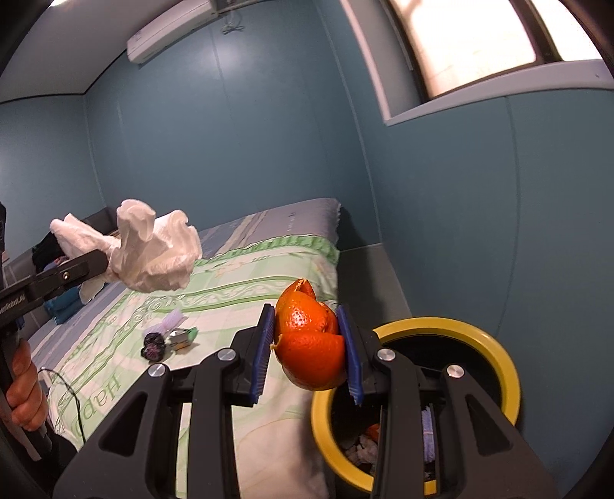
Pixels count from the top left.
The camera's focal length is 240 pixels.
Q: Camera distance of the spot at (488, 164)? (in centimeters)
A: That's 24.6 cm.
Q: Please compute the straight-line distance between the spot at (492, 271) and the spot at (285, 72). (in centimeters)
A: They're about 173.2 cm apart.
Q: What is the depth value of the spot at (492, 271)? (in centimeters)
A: I'd estimate 29.4 cm.
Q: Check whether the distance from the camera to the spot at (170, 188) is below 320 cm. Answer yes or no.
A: yes
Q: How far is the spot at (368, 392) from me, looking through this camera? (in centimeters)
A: Looks like 6.4 cm.
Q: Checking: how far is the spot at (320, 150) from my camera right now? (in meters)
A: Maybe 1.566 m.
